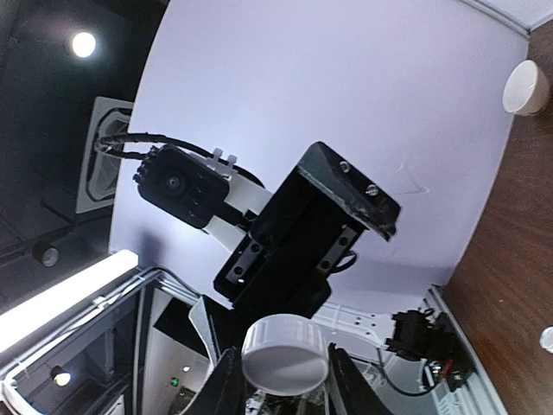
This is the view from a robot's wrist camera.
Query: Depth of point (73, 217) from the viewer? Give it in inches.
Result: 90.5 inches.
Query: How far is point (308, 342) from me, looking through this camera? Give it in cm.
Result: 8.0 centimetres.
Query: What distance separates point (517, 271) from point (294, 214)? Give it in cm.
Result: 44.8 centimetres.
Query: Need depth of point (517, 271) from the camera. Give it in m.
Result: 0.372 metres.
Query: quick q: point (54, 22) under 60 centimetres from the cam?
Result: No.
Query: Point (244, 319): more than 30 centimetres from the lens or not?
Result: No.
